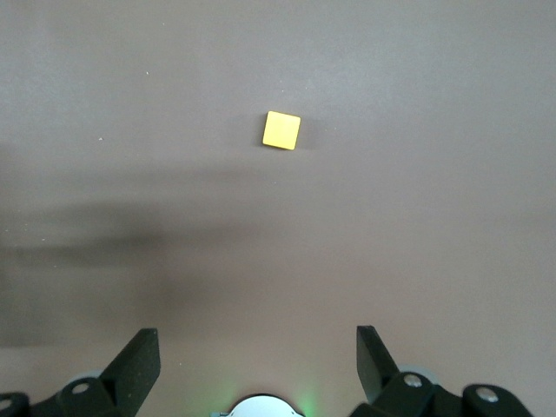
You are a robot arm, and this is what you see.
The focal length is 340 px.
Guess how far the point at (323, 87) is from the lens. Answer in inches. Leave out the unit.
21.5
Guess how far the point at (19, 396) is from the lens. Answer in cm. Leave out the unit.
9.9
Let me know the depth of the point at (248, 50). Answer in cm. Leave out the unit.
53.0
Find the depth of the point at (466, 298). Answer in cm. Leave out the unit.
64.1
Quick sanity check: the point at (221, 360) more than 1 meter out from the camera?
nope
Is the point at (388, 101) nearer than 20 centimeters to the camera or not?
nope
